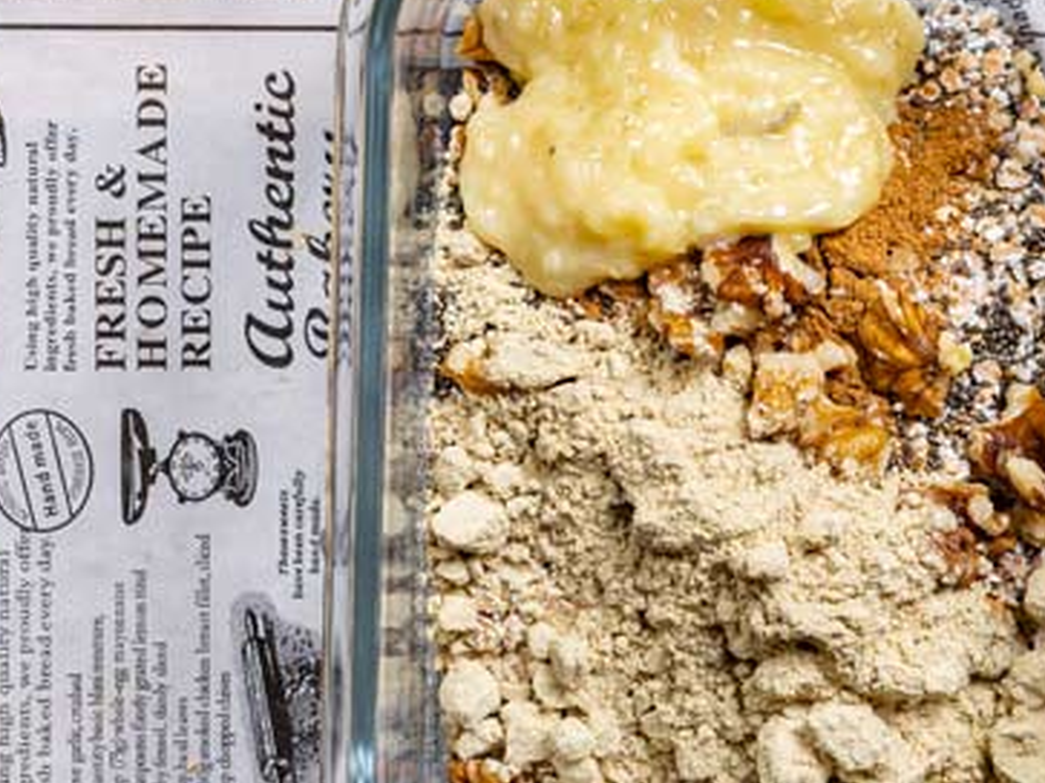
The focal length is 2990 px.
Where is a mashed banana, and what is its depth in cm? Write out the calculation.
Pixel: (677, 102)
Endpoints: (464, 159), (919, 38)
Span in the image = sqrt((919 - 464)^2 + (159 - 38)^2) = 471 px
Actual span ≈ 8.4 cm
Depth = focal length * actual span / span in the image = 2990 * 8.4 / 471 = 53.3 cm
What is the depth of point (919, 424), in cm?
53.8
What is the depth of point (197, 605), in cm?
58.2
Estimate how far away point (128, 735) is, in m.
0.582
